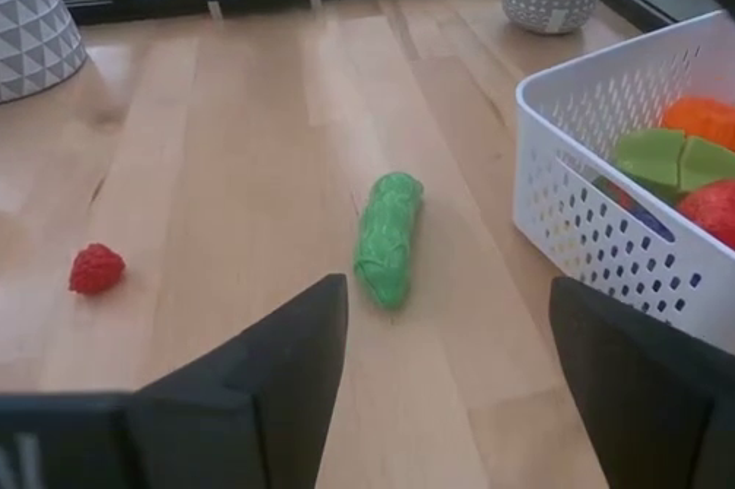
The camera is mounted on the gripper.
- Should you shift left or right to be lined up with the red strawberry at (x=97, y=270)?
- Left
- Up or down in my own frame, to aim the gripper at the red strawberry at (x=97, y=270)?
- Down
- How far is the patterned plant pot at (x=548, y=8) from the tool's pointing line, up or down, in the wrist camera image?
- Up by 0.088 meters
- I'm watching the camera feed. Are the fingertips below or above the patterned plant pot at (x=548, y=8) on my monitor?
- Below
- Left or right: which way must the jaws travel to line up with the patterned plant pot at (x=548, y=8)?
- Right
